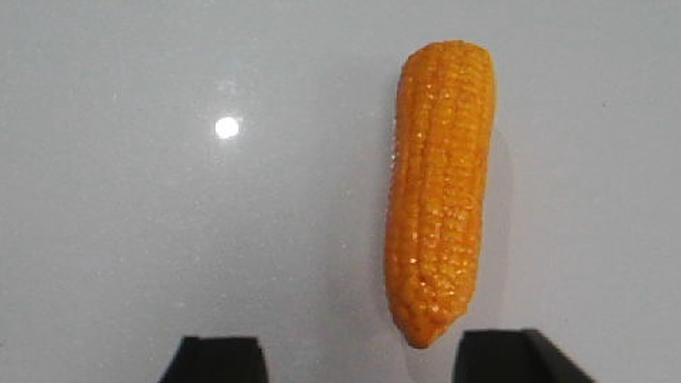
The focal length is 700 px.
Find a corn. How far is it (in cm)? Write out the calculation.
Location: (444, 100)
Edge pixels: (425, 347), (450, 42)
Size in the image = sqrt((450 - 425)^2 + (347 - 42)^2) = 306 px
Real size ≈ 13.2 cm
Distance from the camera = focal length * real size / size in the image = 700 * 13.2 / 306 = 30.2 cm
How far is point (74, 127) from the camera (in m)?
0.35
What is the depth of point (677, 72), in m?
0.35
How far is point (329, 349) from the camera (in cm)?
29.7
